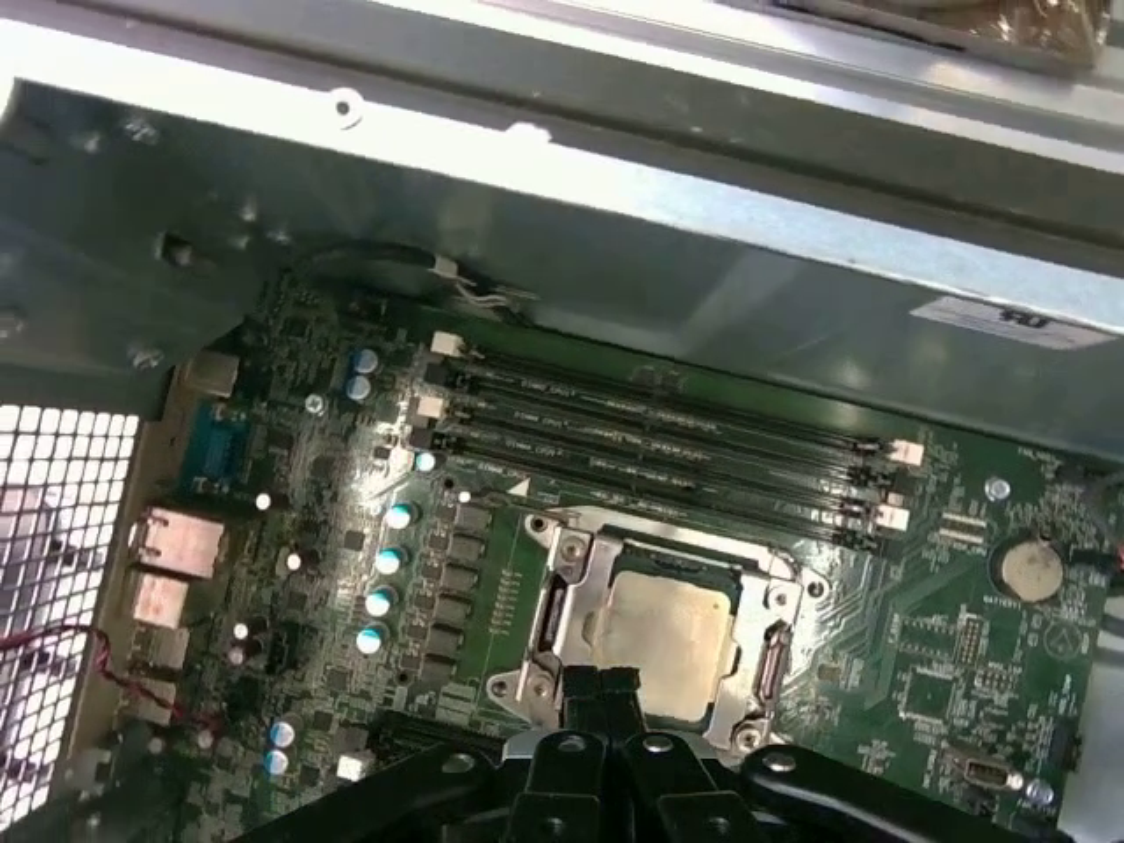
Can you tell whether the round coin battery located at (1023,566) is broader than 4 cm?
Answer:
No.
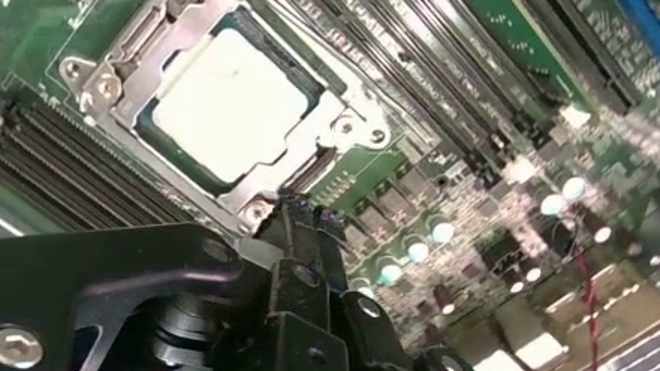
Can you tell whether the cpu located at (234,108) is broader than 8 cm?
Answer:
No.
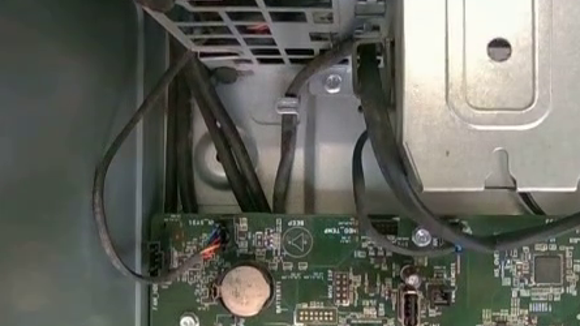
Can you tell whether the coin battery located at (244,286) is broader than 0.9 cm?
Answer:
Yes.
